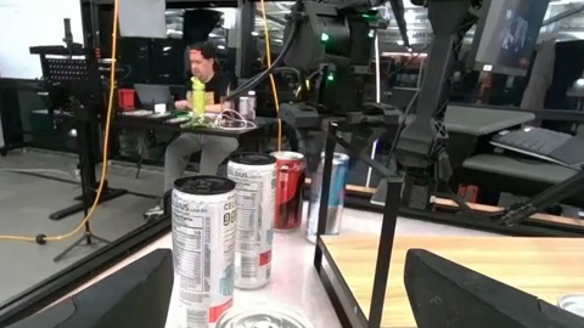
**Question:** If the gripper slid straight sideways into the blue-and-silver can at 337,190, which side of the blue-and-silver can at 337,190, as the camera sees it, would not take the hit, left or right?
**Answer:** Right.

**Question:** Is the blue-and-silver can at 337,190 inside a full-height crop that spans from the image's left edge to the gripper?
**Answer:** No.

